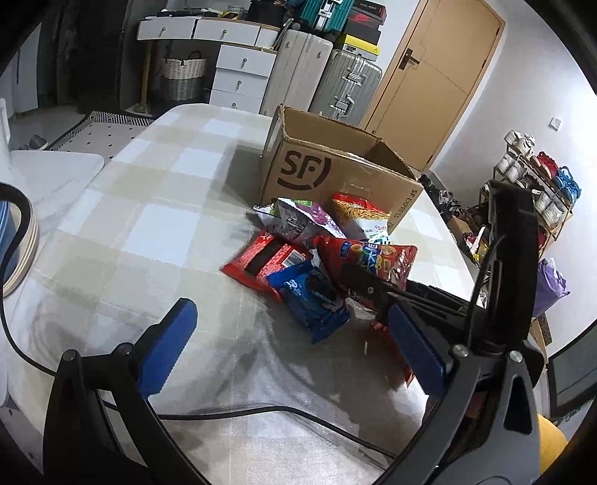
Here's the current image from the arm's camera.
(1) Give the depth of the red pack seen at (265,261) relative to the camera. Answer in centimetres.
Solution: 23.0 cm.
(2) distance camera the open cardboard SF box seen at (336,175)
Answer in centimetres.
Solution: 26.7 cm.
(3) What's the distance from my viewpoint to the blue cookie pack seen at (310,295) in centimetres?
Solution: 20.9 cm.
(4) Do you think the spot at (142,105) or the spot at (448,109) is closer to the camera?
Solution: The spot at (142,105).
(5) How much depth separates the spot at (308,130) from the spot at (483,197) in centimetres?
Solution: 132.0 cm.
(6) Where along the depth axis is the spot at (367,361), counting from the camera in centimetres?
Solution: 19.4 cm.
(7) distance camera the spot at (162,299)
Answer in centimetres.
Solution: 17.5 cm.
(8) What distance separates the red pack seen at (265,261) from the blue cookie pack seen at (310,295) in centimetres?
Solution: 5.7 cm.
